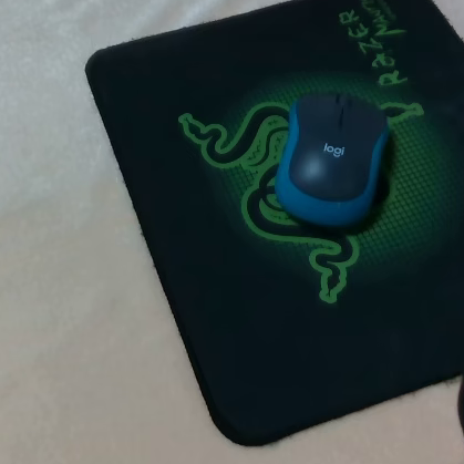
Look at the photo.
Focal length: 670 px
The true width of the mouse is 5.3 cm.
